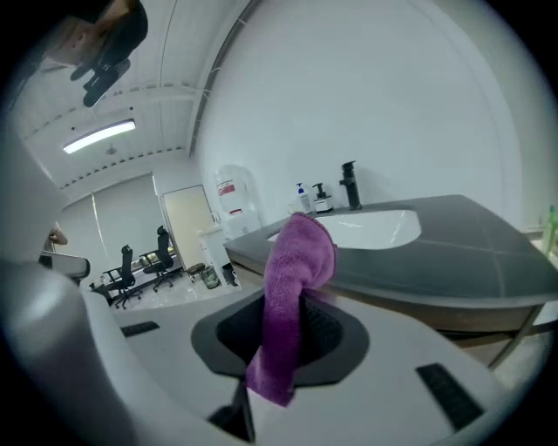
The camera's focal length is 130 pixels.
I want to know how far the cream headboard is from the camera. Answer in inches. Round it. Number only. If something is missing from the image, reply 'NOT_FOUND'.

NOT_FOUND

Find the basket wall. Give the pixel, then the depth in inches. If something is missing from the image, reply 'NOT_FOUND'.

NOT_FOUND

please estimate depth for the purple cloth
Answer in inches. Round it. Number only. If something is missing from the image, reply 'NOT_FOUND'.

4

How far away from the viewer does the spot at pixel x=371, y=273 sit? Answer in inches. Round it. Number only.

5

